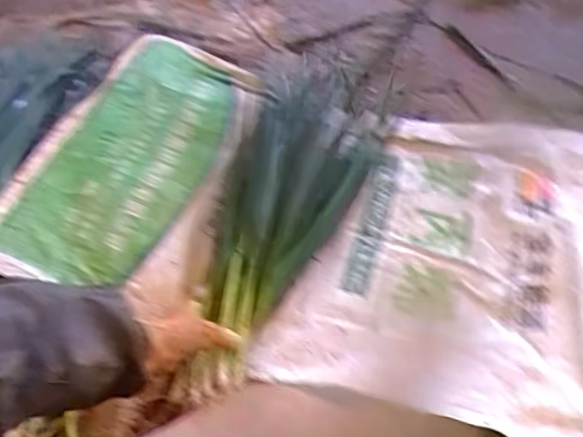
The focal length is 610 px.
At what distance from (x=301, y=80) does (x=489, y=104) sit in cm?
33.9

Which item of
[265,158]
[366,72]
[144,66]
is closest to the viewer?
[265,158]

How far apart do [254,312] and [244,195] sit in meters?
0.171

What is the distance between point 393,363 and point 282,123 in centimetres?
41.8

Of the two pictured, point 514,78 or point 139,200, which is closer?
point 139,200

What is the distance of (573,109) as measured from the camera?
1053 millimetres

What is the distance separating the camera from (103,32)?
1.292m

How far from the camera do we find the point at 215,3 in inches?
50.83

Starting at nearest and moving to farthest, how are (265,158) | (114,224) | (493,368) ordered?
1. (493,368)
2. (114,224)
3. (265,158)

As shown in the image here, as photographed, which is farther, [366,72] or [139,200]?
[366,72]

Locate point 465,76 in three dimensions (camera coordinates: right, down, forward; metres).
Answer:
(0.330, -0.268, 1.157)

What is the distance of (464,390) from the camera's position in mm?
705

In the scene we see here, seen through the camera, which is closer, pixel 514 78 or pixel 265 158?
pixel 265 158

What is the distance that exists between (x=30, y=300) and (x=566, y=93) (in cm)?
98.7

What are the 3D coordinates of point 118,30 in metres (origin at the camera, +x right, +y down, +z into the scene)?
(-0.359, -0.391, 1.271)

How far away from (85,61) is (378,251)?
0.669m

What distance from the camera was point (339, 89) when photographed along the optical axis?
1.080 meters

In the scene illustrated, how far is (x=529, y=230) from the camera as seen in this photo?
84.4 centimetres

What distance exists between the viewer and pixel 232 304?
77.6 centimetres

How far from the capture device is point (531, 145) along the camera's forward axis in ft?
3.175

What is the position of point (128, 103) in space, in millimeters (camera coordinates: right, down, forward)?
(-247, -174, 925)

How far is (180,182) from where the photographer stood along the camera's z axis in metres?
0.863

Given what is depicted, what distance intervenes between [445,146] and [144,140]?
0.481 meters
